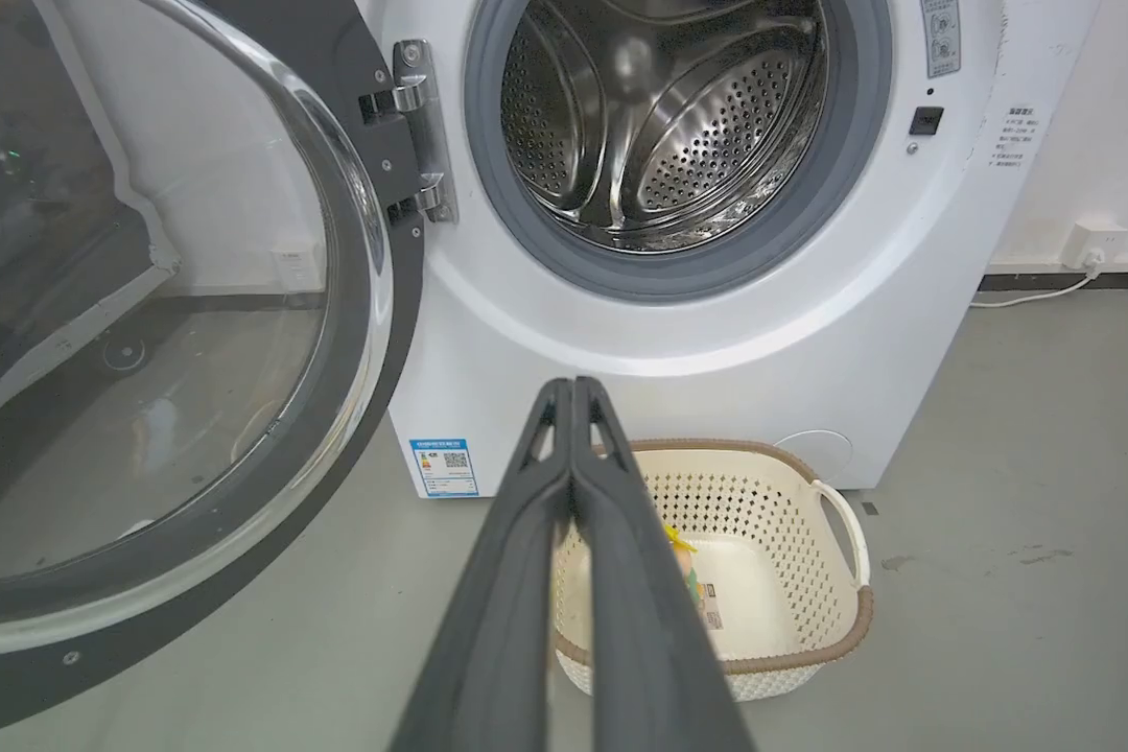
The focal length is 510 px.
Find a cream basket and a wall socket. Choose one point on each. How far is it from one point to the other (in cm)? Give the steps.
Cream basket: at (736, 492), depth ≈ 60.9 cm
Wall socket: at (1098, 233), depth ≈ 98.0 cm
Gap across the image ≈ 96.0 cm
Depth gap = 98.0 - 60.9 = 37.1 cm
Straight-line distance = √(gap across the image² + depth gap²) = √(96.0² + 37.1²) = 102.9 cm
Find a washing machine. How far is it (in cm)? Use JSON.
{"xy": [397, 205], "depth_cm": 39.9}
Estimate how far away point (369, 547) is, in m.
0.66
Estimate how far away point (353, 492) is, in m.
0.73
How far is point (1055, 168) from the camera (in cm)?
93.7
